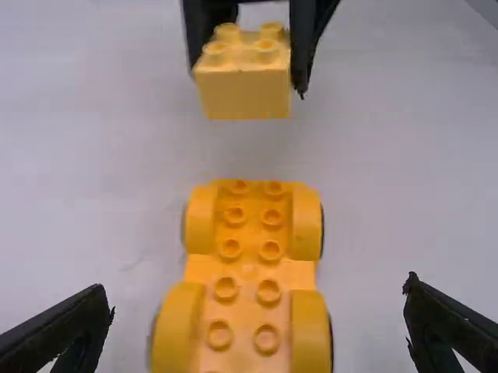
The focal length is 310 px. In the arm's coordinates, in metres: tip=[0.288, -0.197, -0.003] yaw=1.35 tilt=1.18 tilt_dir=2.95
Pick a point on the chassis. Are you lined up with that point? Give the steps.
Chassis: at (250, 272)
Spot straight below the gripper: (260, 315)
Gap right in the picture ≈ -0.004 m
Gap up in the picture ≈ 0.017 m
Picture right, in the arm's axes = (cos(yaw), sin(yaw)) = (cos(1.35), sin(1.35)) = (0.219, 0.976)
Picture up, in the arm's axes = (-sin(yaw), cos(yaw)) = (-0.976, 0.219)
Move = gap right × picture right + gap up × picture up = -0.004 × (0.219, 0.976) + 0.017 × (-0.976, 0.219) = (-0.017, 0.000) m
Target = tip + move = (0.288, -0.197) + (-0.017, 0.000) = (0.271, -0.197) m
Length of the move = √((-0.017)² + 0.000²) = 0.017 m
Lined up (within 0.02 m)? 0.017 < 0.02, so yes
